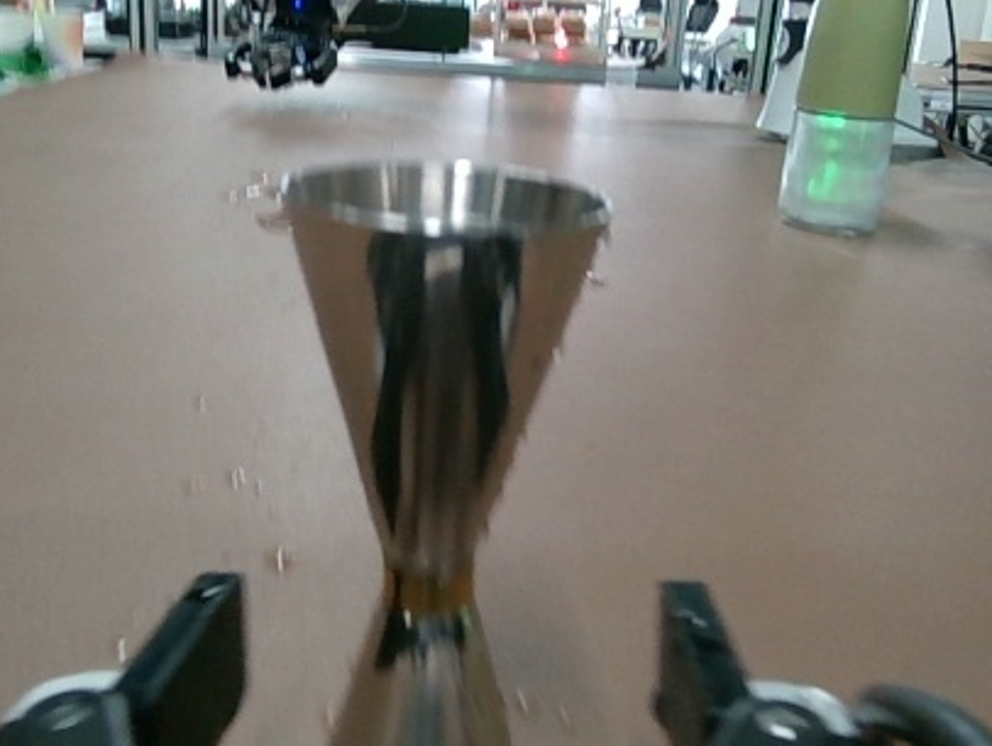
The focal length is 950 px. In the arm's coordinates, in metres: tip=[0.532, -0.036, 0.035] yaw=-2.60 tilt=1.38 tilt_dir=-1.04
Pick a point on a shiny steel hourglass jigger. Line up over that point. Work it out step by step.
Shiny steel hourglass jigger: at (433, 500)
Where the gripper would land: (451, 645)
Gap right in the picture ~ -0.003 m
Gap up in the picture ~ -0.022 m (measured parallel to the ground, though from here the point appears above the landing spot)
Picture right, in the arm's axes = (cos(yaw), sin(yaw)) = (cos(-2.60), sin(-2.60)) = (-0.857, -0.516)
Picture up, in the arm's axes = (-sin(yaw), cos(yaw)) = (0.516, -0.857)
Move = gap right * picture right + gap up * picture up = -0.003 * (-0.857, -0.516) + (-0.022) * (0.516, -0.857) = (-0.009, 0.020) m
Target = tip + move = (0.532, -0.036) + (-0.009, 0.020) = (0.523, -0.016) m
Distance to move = sqrt((-0.009)**2 + 0.020**2) = 0.022 m
Already lined up (within 0.02 m)? 0.022 >= 0.02, so no
